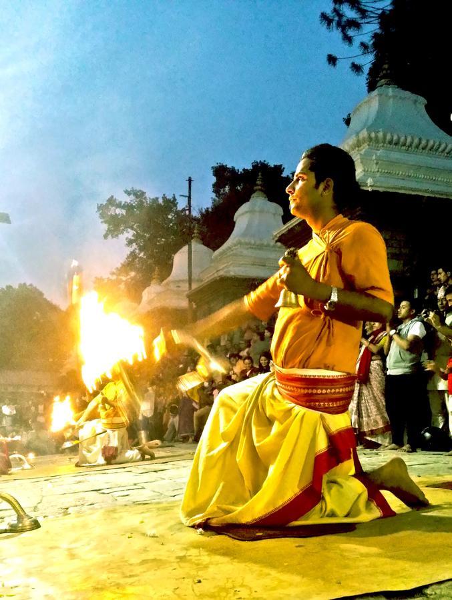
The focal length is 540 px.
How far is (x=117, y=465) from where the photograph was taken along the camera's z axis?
26.2ft

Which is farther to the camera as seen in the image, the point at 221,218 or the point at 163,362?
the point at 221,218

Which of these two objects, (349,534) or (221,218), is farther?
(221,218)

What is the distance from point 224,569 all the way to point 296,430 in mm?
798

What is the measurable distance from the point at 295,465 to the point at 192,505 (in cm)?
61

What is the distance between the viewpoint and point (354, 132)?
417 inches

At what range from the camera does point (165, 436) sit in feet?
43.2

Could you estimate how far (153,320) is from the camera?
866 inches

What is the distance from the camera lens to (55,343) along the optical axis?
154 ft

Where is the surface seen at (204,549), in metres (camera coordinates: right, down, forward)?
(-0.09, 1.07, 2.30)

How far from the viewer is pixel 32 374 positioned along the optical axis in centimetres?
4194

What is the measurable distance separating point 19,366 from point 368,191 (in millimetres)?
42348

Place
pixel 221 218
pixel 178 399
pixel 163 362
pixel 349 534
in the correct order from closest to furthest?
pixel 349 534, pixel 178 399, pixel 163 362, pixel 221 218

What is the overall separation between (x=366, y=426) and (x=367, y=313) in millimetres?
5076

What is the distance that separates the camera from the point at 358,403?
24.0ft

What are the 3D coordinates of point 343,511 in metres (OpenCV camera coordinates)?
(0.56, 1.00, 2.54)

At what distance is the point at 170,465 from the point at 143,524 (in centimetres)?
380

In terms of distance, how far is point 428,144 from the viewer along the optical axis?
10172 millimetres

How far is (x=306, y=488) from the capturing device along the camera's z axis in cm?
253

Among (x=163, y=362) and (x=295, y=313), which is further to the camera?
(x=163, y=362)

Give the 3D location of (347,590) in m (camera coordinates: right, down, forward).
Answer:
(0.39, 0.94, 1.73)

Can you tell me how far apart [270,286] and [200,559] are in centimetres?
149

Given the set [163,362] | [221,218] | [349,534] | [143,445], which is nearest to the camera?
[349,534]
